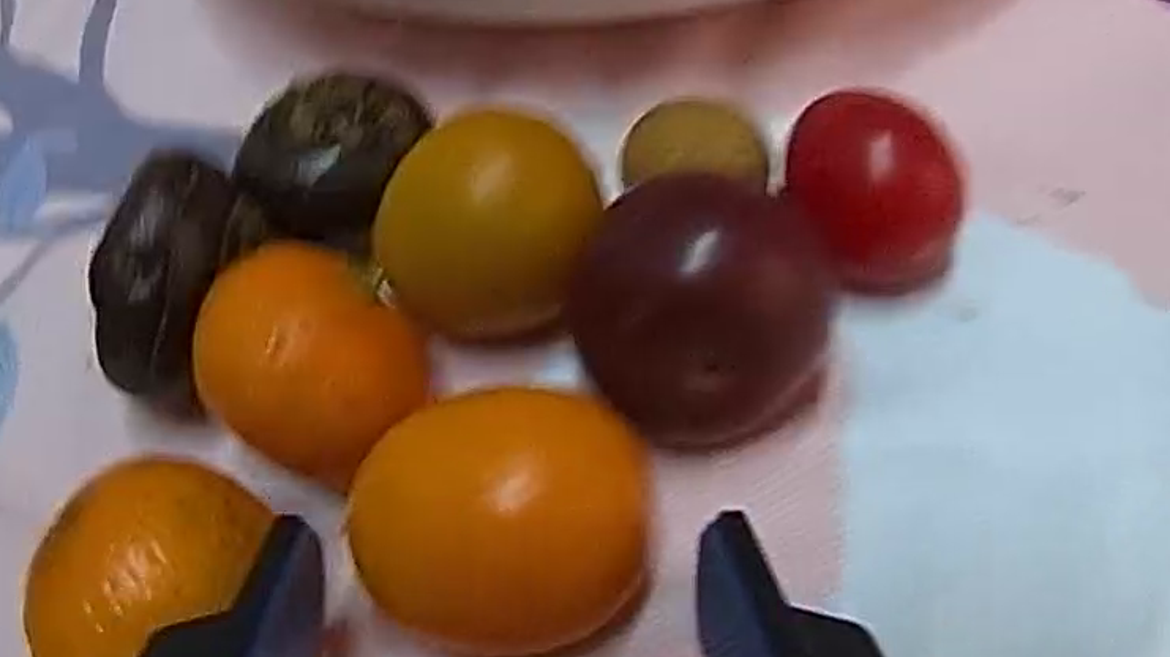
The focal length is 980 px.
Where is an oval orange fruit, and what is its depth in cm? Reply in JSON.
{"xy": [496, 521], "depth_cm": 11.3}
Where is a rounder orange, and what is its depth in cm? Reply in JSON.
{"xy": [130, 572], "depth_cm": 11.2}
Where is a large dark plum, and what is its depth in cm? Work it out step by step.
Position in the image: (697, 305)
Edges: (676, 451), (720, 174)
Apparent span = sqrt((720 - 676)**2 + (451 - 174)**2) = 280 px
Physical span ~ 3.8 cm
Distance from the camera = focal length * physical span / apparent span = 980 * 3.8 / 280 = 13.3 cm
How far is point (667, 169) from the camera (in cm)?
15.1
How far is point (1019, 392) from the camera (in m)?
0.133
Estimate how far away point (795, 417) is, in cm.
14.1
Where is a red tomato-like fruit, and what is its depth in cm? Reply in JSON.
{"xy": [873, 182], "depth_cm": 13.9}
